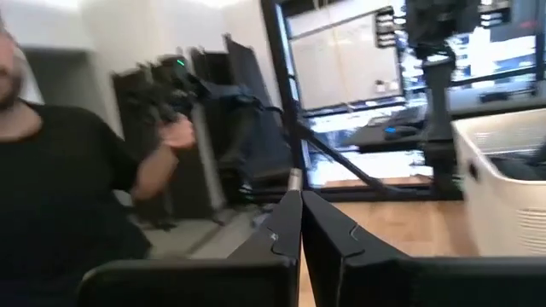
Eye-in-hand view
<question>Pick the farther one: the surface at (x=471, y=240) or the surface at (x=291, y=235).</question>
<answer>the surface at (x=471, y=240)</answer>
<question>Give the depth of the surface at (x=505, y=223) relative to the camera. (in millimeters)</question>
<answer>268 millimeters</answer>
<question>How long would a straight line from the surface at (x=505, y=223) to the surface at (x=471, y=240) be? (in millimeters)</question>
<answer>262 millimeters</answer>
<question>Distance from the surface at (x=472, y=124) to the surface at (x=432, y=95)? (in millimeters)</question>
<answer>175 millimeters</answer>
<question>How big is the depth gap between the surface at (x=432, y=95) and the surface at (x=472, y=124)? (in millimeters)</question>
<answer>154 millimeters</answer>
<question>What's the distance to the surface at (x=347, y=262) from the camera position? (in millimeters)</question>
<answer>58 millimeters</answer>
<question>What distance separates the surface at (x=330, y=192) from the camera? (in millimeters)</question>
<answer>803 millimeters</answer>
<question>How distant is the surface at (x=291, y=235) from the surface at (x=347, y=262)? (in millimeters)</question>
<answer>15 millimeters</answer>
